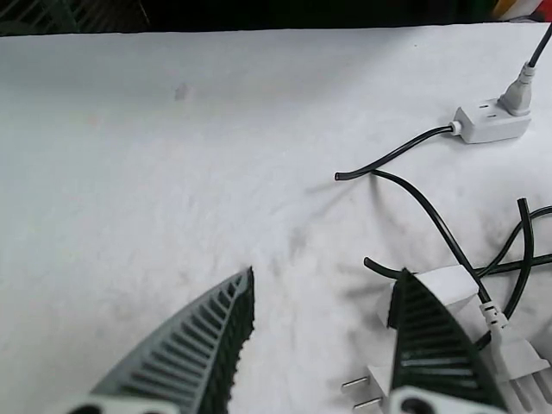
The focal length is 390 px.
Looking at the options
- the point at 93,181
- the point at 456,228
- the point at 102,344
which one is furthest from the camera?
the point at 93,181

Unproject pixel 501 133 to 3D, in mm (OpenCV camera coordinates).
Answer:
(157, -47, 266)

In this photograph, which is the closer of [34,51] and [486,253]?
[486,253]

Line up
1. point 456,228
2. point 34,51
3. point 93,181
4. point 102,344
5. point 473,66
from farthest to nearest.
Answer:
point 34,51 → point 473,66 → point 93,181 → point 456,228 → point 102,344

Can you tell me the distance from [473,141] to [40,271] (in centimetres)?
28.4

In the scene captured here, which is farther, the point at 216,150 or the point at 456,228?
the point at 216,150

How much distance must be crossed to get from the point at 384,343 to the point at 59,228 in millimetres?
199

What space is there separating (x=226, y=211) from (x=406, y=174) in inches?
4.65

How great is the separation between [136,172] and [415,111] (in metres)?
0.200

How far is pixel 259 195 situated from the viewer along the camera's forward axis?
249mm

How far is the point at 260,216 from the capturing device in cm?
24.0

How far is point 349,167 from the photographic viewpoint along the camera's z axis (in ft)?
0.846

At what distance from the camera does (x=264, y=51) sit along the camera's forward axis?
1.071 feet

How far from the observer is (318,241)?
9.02 inches

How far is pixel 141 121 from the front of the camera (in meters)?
0.289

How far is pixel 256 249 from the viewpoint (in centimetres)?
22.8

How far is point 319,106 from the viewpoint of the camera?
28.9 cm

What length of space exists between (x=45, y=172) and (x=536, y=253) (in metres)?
0.309

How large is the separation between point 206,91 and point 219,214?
0.113 metres

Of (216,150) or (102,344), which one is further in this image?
(216,150)

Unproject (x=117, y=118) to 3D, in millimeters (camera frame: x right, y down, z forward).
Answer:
(-112, -62, 291)

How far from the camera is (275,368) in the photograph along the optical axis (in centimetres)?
19.2

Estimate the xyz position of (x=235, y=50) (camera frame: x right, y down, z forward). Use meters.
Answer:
(-0.029, -0.128, 0.329)
